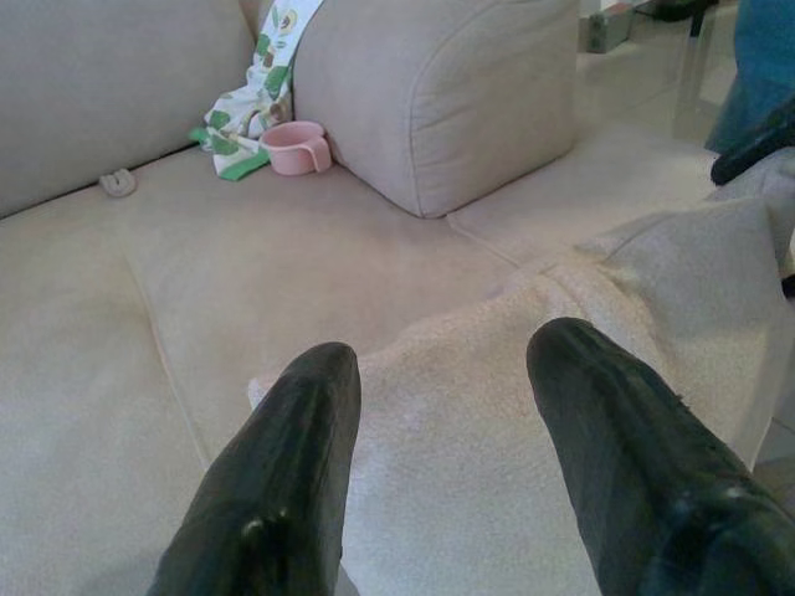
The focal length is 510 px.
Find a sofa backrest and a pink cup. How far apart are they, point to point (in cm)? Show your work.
Sofa backrest: at (442, 98), depth ≈ 42.4 cm
Pink cup: at (296, 145), depth ≈ 56.4 cm
Gap across the image ≈ 15.1 cm
Depth gap = 56.4 − 42.4 = 14.0 cm
Straight-line distance = √(gap across the image² + depth gap²) = √(15.1² + 14.0²) = 20.6 cm
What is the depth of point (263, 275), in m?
0.464
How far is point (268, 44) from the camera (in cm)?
65.1
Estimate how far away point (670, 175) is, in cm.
47.3
